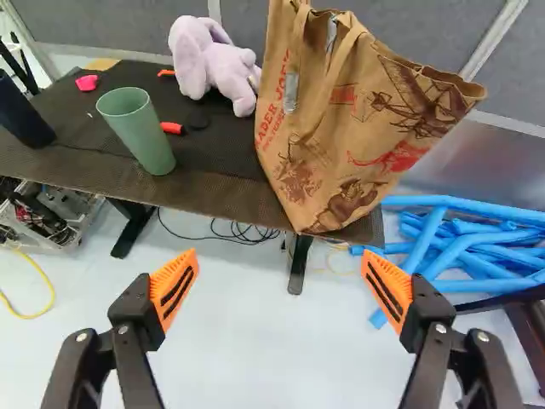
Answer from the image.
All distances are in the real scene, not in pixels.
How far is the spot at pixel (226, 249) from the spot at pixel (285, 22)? Roughly 94.7 centimetres in a straight line.
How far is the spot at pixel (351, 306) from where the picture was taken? 97.6 centimetres from the camera.
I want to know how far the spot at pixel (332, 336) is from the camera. It's roughly 90.0 centimetres from the lens.
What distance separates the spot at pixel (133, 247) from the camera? It's 103.6 centimetres away.
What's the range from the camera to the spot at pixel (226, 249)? Roughly 107.8 centimetres.
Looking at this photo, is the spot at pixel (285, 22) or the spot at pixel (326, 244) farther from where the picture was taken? The spot at pixel (326, 244) lies farther out.
